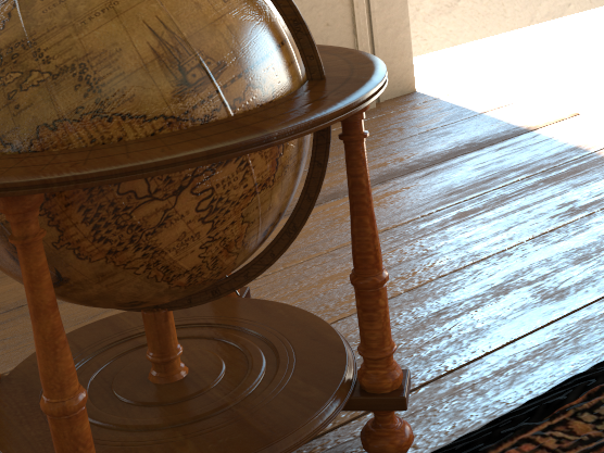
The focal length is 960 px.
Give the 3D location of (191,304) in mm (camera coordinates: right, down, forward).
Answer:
(-278, 196, 2423)

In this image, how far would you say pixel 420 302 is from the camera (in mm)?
3306

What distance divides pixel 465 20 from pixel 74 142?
6234mm

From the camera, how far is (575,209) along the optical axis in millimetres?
3964

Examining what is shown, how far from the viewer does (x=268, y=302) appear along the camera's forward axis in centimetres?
287

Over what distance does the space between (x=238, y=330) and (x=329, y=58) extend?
0.83m

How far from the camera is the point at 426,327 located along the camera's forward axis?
3126 millimetres

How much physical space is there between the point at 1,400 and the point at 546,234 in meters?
2.17

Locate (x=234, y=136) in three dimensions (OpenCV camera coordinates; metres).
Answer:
(-0.13, -0.17, 1.77)

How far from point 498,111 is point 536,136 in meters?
0.61

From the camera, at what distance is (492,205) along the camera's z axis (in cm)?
412

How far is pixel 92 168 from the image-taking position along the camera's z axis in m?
1.69

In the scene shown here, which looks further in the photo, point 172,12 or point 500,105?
point 500,105

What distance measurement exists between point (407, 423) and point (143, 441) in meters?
0.68

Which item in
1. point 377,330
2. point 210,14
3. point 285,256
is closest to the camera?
point 210,14

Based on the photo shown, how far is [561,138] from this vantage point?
4.91 meters

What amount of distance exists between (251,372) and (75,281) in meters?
0.62

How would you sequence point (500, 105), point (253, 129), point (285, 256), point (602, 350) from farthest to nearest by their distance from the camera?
point (500, 105) → point (285, 256) → point (602, 350) → point (253, 129)

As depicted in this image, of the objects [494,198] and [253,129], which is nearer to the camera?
[253,129]

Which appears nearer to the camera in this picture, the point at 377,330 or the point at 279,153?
the point at 279,153

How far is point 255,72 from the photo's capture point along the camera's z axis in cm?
199

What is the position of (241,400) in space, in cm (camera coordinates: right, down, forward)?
(-15, 42, 237)

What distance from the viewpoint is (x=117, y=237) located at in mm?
1937
